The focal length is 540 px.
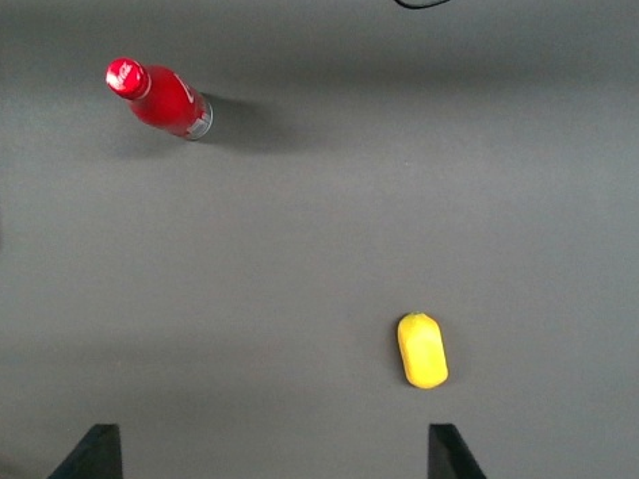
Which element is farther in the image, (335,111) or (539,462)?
(539,462)

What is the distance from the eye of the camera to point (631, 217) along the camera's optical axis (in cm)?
59.6

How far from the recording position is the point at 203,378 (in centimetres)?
60.1

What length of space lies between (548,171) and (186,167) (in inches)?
15.30

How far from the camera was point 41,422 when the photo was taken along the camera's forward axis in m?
0.602

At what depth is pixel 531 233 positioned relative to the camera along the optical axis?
59.3 centimetres

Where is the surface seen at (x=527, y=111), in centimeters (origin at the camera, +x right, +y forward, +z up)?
(21.9, 58.0, 13.5)

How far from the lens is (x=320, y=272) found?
59.0 centimetres

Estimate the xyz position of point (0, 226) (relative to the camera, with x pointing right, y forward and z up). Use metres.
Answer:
(-0.345, 0.574, 0.014)

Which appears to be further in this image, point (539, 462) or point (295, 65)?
point (539, 462)

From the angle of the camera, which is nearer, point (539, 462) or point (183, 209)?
point (183, 209)

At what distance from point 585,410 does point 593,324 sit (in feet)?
0.331

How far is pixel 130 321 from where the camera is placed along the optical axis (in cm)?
59.0

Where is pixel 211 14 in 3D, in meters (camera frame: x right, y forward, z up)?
(-0.111, 0.559, 0.233)

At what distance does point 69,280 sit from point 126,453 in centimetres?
22.9

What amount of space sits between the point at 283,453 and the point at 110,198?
34.8 cm

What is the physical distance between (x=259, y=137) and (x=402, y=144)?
0.153 meters

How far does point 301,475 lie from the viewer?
61.8 centimetres

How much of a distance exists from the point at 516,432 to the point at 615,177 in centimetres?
30.2

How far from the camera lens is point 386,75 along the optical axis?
1.875 feet

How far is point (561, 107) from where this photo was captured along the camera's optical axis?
0.580m
